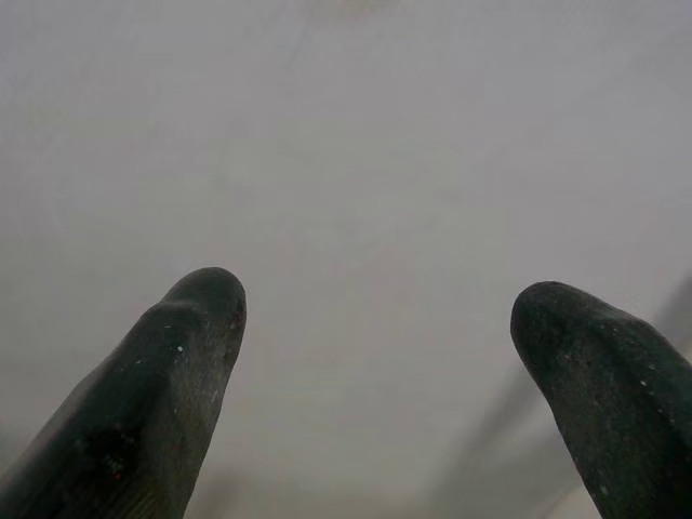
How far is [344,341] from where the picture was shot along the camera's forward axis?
1.019 feet

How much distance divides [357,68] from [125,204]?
161mm

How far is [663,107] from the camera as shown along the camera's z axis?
0.608ft

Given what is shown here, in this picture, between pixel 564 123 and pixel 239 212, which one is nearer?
pixel 564 123

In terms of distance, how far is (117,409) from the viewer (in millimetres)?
57

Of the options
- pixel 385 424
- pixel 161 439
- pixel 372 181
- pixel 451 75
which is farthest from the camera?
pixel 385 424

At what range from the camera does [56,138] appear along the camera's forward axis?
0.779 ft

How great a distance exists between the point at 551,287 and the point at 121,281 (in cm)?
29.0

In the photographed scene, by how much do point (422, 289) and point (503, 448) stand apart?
7.56 inches

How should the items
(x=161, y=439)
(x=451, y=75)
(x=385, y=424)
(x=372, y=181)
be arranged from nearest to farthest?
1. (x=161, y=439)
2. (x=451, y=75)
3. (x=372, y=181)
4. (x=385, y=424)

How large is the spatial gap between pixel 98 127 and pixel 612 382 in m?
0.25

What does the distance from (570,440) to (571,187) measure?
0.16m

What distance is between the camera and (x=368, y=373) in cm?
33.0

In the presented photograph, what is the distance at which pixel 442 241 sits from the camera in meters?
0.25

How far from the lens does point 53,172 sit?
25.2 cm

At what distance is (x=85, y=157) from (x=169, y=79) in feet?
0.25

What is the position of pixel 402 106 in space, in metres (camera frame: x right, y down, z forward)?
(0.024, -0.071, 0.202)

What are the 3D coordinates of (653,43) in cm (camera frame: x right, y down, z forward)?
(11.8, -8.5, 17.1)

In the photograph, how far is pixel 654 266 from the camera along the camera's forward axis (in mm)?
236

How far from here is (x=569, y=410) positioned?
0.267 feet

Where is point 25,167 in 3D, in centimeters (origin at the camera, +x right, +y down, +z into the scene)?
(-18.8, -5.4, 25.2)

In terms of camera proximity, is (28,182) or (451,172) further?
(28,182)

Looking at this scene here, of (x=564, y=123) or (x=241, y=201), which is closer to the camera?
(x=564, y=123)
